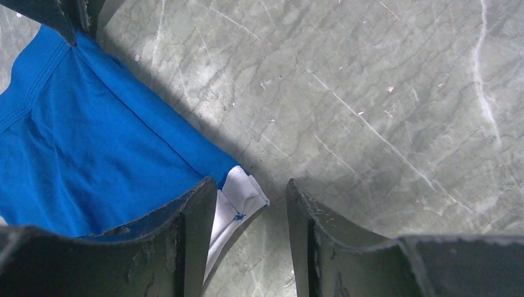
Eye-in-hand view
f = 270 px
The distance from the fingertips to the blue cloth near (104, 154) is 0.102 m.
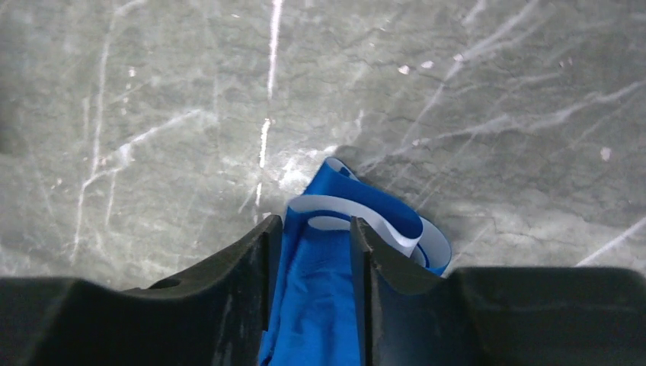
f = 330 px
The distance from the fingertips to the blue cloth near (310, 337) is 0.088 m.
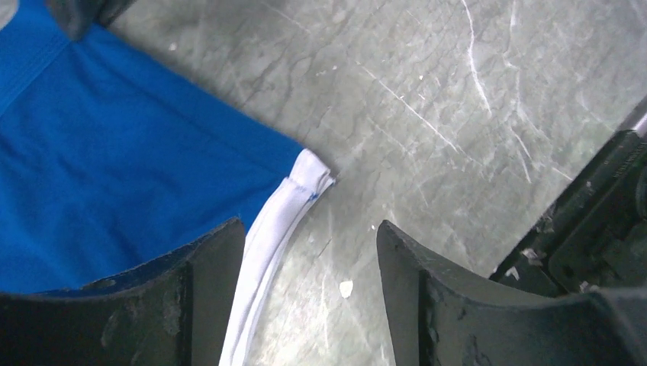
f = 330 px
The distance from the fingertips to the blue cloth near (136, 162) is 0.109 m.
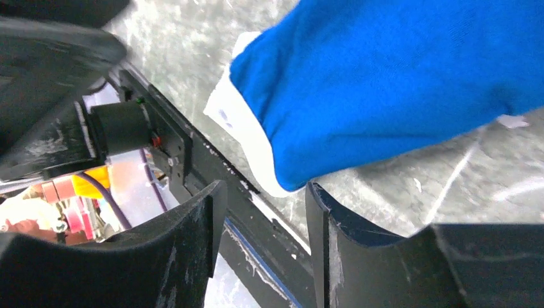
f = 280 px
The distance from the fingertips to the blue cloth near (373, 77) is 0.076 m.
